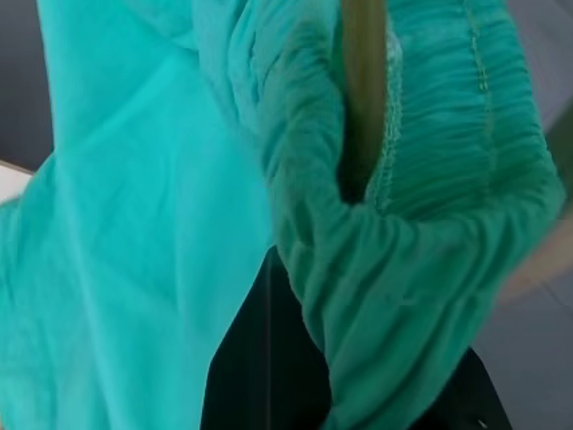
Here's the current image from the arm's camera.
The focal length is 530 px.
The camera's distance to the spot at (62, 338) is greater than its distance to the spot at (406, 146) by 0.108 metres.
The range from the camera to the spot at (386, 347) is 0.061 metres.
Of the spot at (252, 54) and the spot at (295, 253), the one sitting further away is the spot at (252, 54).
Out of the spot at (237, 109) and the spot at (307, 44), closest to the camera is the spot at (307, 44).
